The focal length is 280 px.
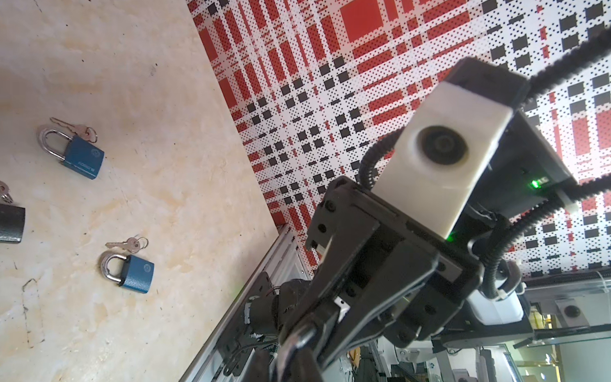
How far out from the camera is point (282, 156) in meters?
0.736

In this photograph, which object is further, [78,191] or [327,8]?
[327,8]

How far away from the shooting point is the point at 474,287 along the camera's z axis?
159 mm

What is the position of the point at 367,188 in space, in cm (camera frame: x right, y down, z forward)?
(4.0, -0.1, 19.1)

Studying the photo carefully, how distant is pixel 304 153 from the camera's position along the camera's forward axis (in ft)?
2.368

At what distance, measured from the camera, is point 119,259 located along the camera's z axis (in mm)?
315

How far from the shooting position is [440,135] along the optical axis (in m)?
0.123

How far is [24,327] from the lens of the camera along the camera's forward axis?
0.725 ft

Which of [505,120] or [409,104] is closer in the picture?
[505,120]

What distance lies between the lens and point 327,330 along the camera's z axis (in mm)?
121

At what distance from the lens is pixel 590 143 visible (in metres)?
0.585

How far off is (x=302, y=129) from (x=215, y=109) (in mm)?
216

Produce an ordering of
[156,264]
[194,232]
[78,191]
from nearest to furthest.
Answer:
[78,191]
[156,264]
[194,232]

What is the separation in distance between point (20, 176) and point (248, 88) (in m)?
0.523

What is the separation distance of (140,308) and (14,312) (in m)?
0.123

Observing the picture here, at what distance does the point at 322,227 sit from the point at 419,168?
0.080 meters

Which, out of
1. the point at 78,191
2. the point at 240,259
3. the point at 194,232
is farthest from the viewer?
the point at 240,259

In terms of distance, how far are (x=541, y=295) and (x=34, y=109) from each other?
3.153 feet

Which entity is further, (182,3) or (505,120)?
(182,3)

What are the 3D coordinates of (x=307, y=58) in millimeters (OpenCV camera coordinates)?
(3, -280, 652)

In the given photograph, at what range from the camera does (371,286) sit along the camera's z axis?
0.138m

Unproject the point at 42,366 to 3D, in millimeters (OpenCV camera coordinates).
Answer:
(-241, 150, 224)
